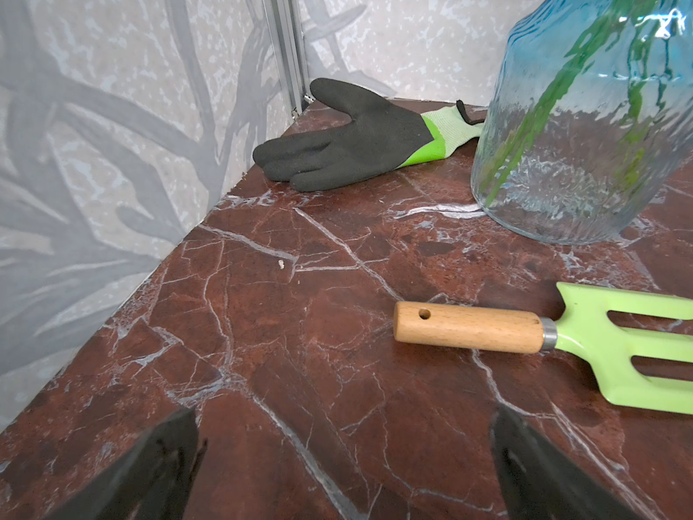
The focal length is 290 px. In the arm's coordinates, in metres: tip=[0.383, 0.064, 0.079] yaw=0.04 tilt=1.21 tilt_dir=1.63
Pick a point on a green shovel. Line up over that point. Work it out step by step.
Green shovel: pixel (470, 327)
Spot straight below the gripper: (351, 466)
Gap right in the picture ≈ 0.068 m
Gap up in the picture ≈ 0.055 m
Picture right, in the arm's axes = (cos(yaw), sin(yaw)) = (cos(0.04), sin(0.04)) = (0.999, 0.040)
Picture up, in the arm's axes = (-sin(yaw), cos(yaw)) = (-0.040, 0.999)
Move = gap right × picture right + gap up × picture up = 0.068 × (0.999, 0.040) + 0.055 × (-0.040, 0.999) = (0.066, 0.058) m
Target = tip + move = (0.383, 0.064) + (0.066, 0.058) = (0.449, 0.122) m
Distance to move = √(0.066² + 0.058²) = 0.088 m
Lined up already (within 0.02 m)? 0.088 ≥ 0.02, so no
